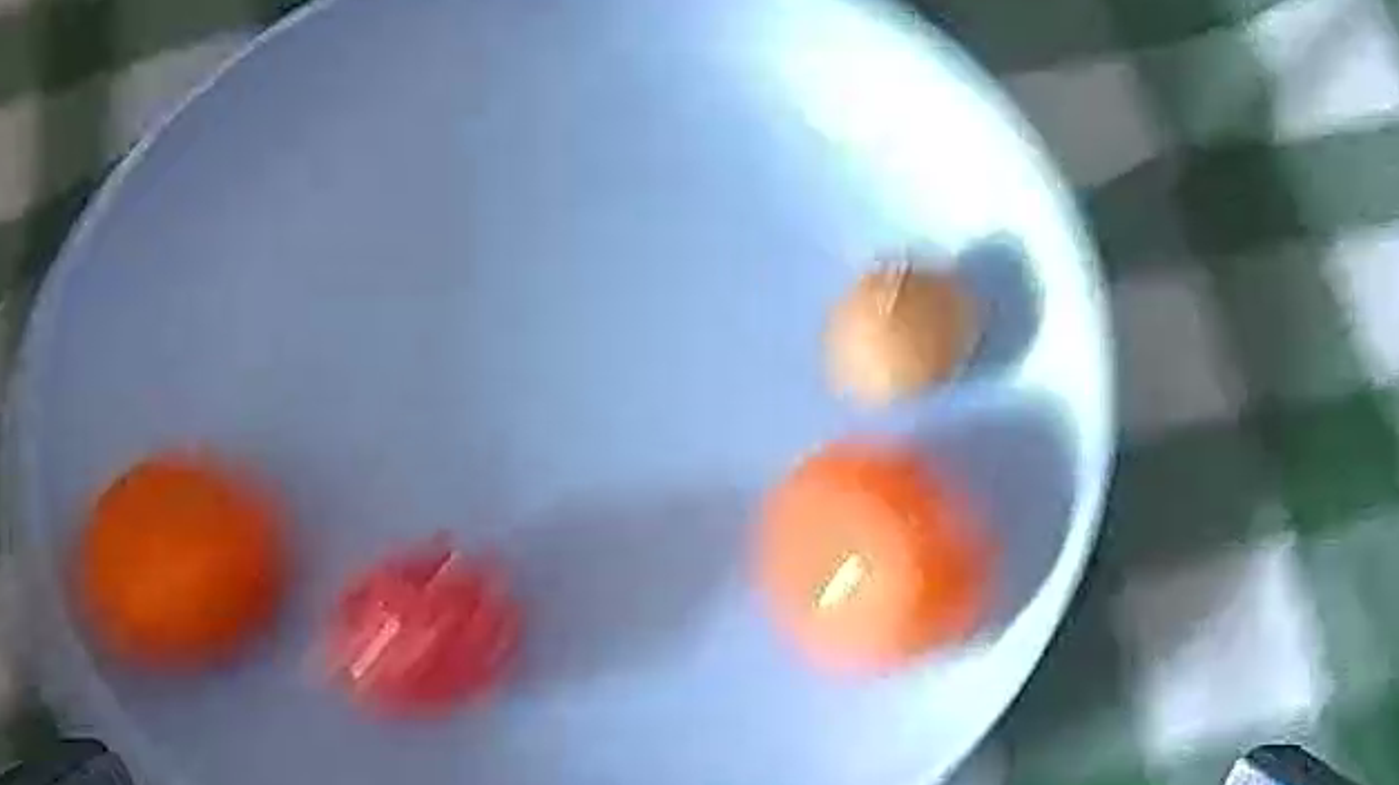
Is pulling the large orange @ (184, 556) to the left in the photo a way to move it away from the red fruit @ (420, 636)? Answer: Yes.
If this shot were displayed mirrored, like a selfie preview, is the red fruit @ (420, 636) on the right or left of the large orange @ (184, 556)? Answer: Left.
